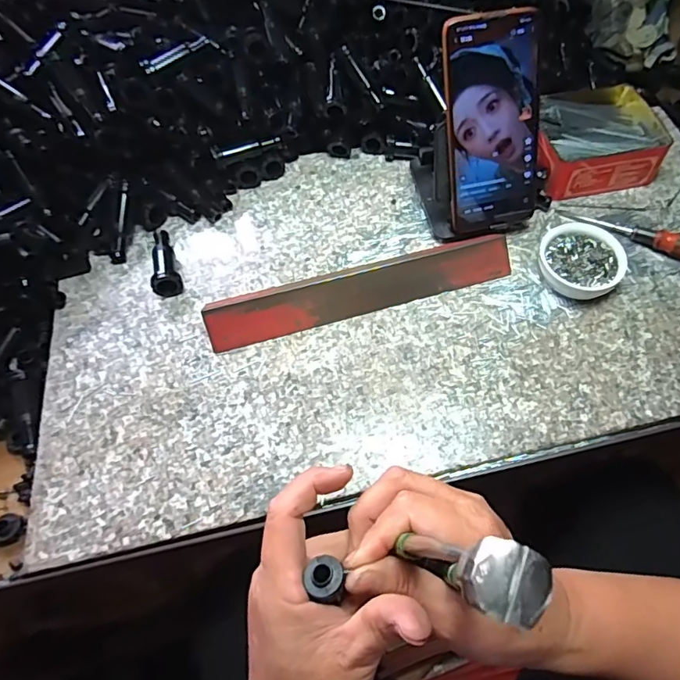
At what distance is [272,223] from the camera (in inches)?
19.84

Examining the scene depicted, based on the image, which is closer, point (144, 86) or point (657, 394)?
point (657, 394)

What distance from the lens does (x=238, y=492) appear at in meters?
0.376

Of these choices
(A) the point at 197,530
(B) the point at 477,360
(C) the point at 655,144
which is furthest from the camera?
(C) the point at 655,144

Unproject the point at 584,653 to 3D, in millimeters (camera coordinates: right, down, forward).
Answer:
(127, 162, 254)

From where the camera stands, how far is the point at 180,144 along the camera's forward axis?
0.491 meters

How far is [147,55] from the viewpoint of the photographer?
0.483 meters

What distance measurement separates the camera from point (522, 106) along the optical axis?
1.296 feet

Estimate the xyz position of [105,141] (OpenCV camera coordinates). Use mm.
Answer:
(-199, -174, 479)

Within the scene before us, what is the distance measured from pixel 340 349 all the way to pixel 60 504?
0.721 ft

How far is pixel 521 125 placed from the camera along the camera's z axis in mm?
406

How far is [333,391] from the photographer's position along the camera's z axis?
406 mm

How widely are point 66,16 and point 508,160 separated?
0.427 m

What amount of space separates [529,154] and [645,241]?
145 mm

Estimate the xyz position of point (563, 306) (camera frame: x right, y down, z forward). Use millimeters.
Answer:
(196, -30, 424)

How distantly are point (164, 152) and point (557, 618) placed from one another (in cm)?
48.2

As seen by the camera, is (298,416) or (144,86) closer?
(298,416)

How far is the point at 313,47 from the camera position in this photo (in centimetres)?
51.2

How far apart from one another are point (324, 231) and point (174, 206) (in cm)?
14.2

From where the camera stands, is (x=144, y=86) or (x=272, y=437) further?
(x=144, y=86)

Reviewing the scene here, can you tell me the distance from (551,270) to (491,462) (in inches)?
6.76

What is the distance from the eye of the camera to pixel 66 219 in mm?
472

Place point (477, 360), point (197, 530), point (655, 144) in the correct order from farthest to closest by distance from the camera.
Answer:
point (655, 144), point (477, 360), point (197, 530)
